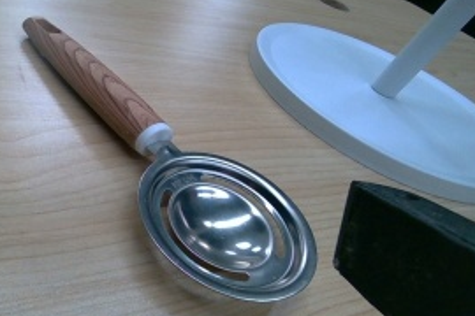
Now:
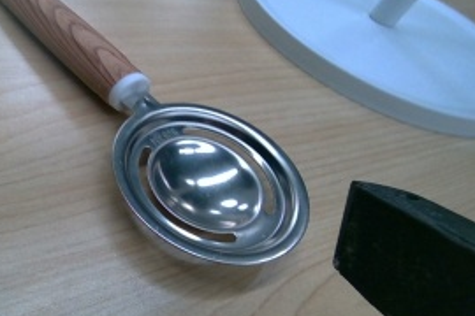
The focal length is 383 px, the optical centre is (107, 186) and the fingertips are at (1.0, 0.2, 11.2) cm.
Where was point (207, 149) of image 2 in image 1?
[223, 196]
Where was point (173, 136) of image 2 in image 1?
[192, 181]
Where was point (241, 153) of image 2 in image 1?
[254, 201]
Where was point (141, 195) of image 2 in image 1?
[163, 232]
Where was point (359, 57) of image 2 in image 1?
[363, 122]
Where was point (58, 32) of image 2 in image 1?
[92, 83]
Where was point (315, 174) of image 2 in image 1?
[322, 226]
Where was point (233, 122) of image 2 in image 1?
[247, 172]
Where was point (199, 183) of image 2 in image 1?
[215, 225]
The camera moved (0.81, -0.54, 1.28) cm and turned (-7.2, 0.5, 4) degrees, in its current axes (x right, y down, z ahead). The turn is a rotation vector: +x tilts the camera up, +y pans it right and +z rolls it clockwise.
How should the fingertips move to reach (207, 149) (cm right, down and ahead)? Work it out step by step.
Match in image 1: (223, 196)
Lens distortion: small
Without the rotation = (223, 196) rotated by (7.2, -0.5, -4) degrees = (219, 140)
Shift in x = 219 - 207 = 12 px
Pixels from centre = 219 - 107 = 112 px
Depth = (focal length · move right - pixels from centre · move ahead) / shift = (383 · 0.81 - 112 · 1.28) / 12 = (310.23 - 143.36) / 12 = 166.87 / 12 = 13.9 cm
Right of the camera = (x - centre x) · depth / focal length = (207 - 107) · 13.9 / 383 = 3.6 cm
Down from the camera = (y - centre y) · depth / focal length = (149 - 186) · 13.9 / 383 = -1.3 cm
Offset = (right, down, depth) - fingertips = (3.6, -1.3, 13.9) - (1.0, 0.2, 11.2) = (2.6, -1.5, 2.7) cm
Would closing now pinch that exact spot? no
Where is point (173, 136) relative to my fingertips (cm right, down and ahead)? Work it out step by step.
Match in image 1: (192, 181)
Lens distortion: small
Without the rotation = (192, 181) rotated by (7.2, -0.5, -4) degrees = (187, 127)
Shift in x = 187 - 173 = 14 px
Pixels from centre = 187 - 107 = 80 px
Depth = (focal length · move right - pixels from centre · move ahead) / shift = (383 · 0.81 - 80 · 1.28) / 14 = (310.23 - 102.4) / 14 = 207.83 / 14 = 14.8 cm
Right of the camera = (x - centre x) · depth / focal length = (173 - 107) · 14.8 / 383 = 2.6 cm
Down from the camera = (y - centre y) · depth / focal length = (136 - 186) · 14.8 / 383 = -1.9 cm
Offset = (right, down, depth) - fingertips = (2.6, -1.9, 14.8) - (1.0, 0.2, 11.2) = (1.6, -2.1, 3.6) cm
Would closing now pinch that exact spot? no
